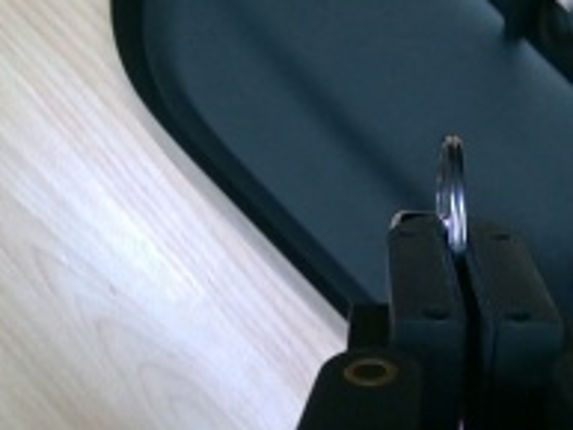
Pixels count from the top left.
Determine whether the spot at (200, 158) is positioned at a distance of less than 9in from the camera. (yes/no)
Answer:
no
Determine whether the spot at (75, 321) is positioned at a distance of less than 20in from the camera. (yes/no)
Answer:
yes
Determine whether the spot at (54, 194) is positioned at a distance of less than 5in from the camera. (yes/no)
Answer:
no
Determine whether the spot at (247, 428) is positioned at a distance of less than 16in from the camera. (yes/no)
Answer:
yes
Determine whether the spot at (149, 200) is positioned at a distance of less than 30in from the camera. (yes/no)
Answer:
yes
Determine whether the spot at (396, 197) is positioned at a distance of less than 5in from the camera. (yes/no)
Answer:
no
